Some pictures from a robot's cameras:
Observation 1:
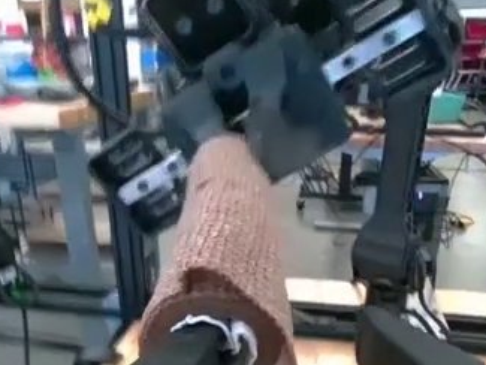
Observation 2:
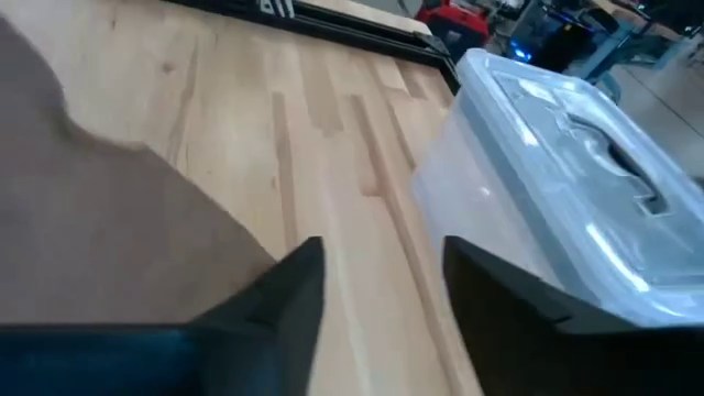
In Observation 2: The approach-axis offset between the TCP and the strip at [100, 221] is 15cm.
